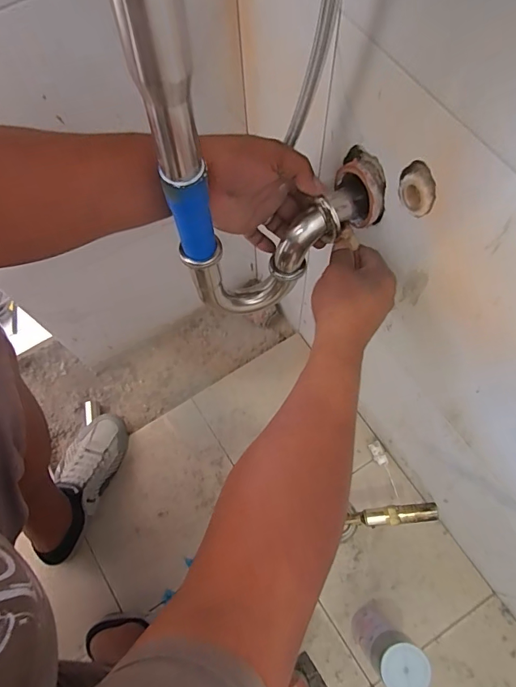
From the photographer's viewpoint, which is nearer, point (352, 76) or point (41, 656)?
point (41, 656)

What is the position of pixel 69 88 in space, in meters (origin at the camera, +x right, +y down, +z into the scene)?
(-0.186, -0.246, 0.451)

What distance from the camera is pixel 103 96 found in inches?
18.41

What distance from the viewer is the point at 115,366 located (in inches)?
34.60

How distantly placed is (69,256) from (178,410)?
346 millimetres

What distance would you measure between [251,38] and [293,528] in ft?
1.732

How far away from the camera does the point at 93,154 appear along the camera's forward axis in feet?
1.169

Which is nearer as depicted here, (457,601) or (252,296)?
(252,296)

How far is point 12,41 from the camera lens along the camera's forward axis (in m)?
0.402

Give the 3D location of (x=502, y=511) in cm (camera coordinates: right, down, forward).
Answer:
(33.0, 23.1, 52.4)

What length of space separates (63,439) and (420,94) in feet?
2.633

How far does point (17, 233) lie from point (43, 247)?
0.024 metres

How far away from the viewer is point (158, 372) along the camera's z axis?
87.9 centimetres

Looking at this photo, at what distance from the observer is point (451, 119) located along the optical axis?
1.040 feet

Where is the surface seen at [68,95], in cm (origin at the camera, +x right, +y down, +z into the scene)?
(-18.9, -24.1, 45.4)

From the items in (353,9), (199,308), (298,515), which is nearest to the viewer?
(298,515)

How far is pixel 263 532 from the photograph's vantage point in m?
0.250

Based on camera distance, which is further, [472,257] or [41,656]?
[472,257]

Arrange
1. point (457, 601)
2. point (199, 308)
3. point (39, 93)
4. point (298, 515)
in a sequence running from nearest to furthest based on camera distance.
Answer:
point (298, 515) < point (39, 93) < point (457, 601) < point (199, 308)

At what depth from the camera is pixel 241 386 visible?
82.9 centimetres

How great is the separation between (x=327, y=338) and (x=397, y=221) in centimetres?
15.1

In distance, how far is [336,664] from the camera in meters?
0.621

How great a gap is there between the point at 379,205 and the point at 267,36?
250 mm
